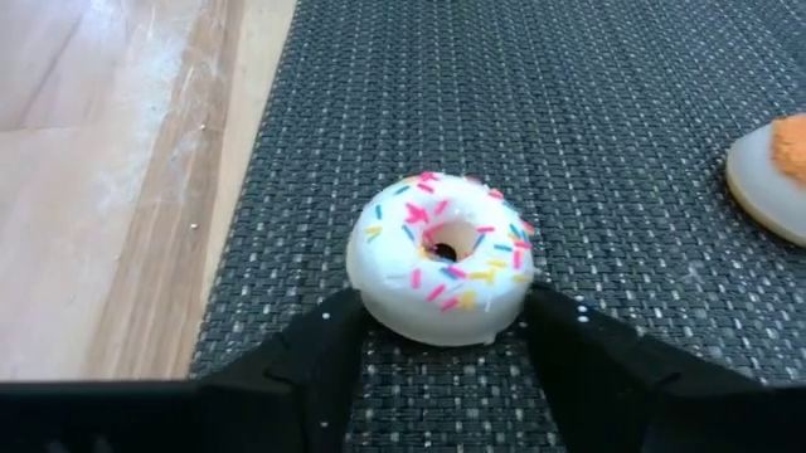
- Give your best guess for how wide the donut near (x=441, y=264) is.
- Looks like 0.04 m.
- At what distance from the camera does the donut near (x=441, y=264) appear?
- Its depth is about 0.10 m.
